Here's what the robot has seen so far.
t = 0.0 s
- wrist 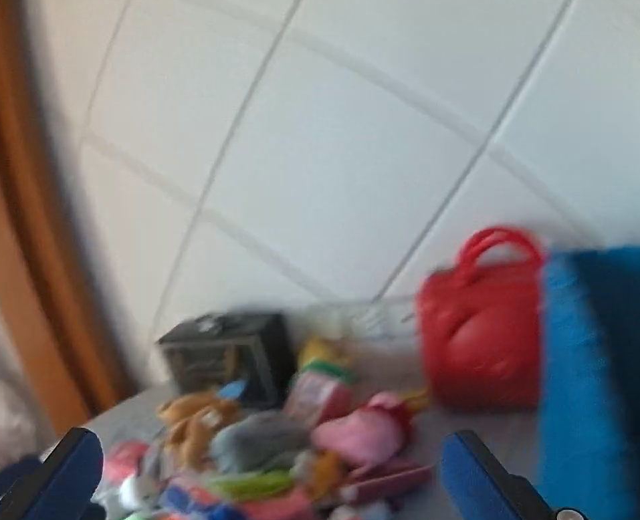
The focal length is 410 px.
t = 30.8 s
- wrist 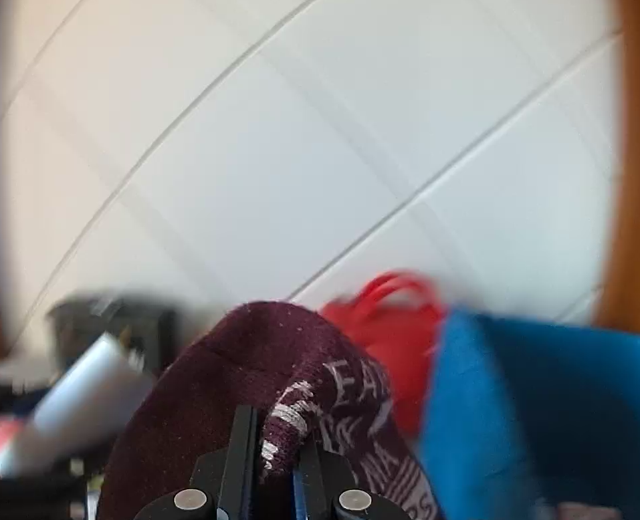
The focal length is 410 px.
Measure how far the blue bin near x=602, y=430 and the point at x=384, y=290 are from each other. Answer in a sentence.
A straight line from the blue bin near x=602, y=430 to the point at x=384, y=290 would be 0.50 m long.

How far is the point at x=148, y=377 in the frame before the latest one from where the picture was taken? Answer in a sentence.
The point at x=148, y=377 in the frame before the latest one lies at roughly 1.10 m from the camera.

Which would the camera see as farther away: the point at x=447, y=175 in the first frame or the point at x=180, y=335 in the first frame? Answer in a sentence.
Of the point at x=447, y=175 in the first frame and the point at x=180, y=335 in the first frame, the one with the larger depth is the point at x=180, y=335 in the first frame.

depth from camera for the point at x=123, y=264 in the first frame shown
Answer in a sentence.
The point at x=123, y=264 in the first frame shown appears at a camera distance of 1.00 m.

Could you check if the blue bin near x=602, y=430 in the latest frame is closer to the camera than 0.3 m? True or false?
False.

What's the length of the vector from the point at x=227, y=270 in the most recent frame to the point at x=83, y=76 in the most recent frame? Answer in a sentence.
The Euclidean distance from the point at x=227, y=270 in the most recent frame to the point at x=83, y=76 in the most recent frame measures 0.56 m.

